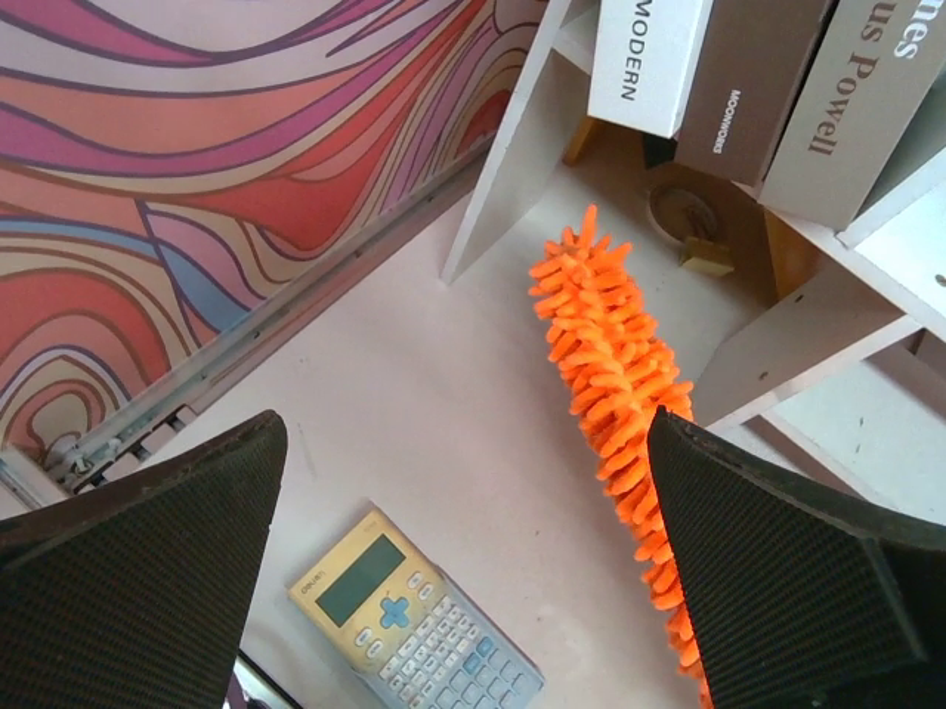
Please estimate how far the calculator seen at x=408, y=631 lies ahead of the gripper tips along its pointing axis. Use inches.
0.7
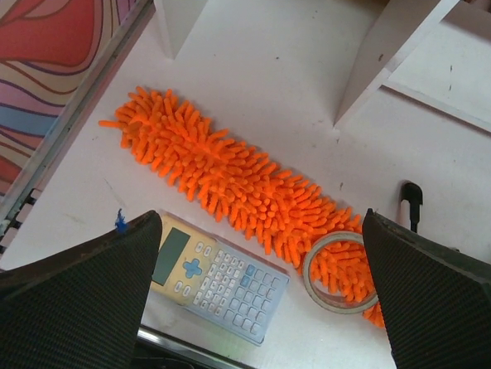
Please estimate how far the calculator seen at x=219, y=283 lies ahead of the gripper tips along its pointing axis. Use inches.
2.3
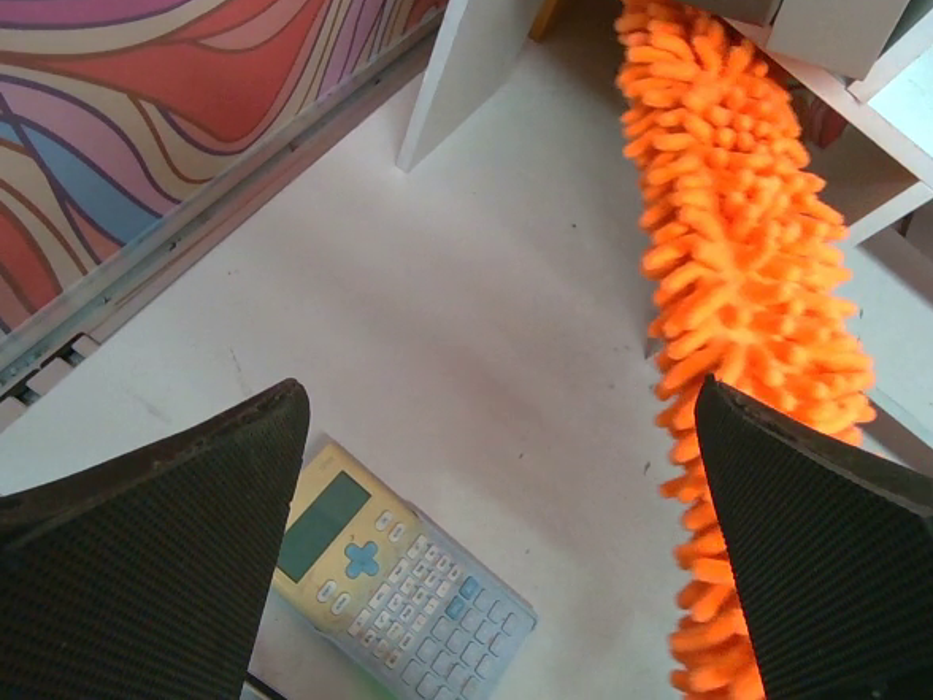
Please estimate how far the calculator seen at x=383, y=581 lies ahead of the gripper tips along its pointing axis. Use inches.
1.0
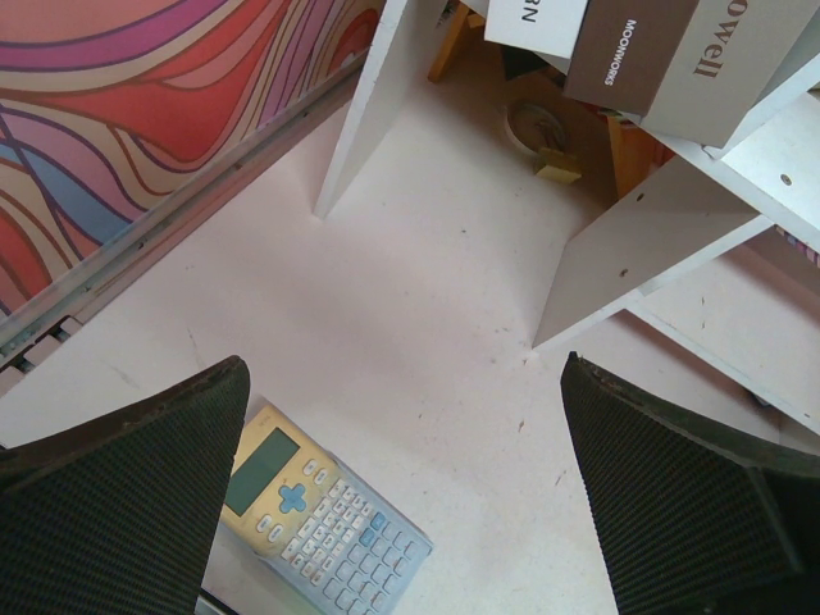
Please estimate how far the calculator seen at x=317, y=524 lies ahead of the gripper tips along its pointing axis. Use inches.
0.9
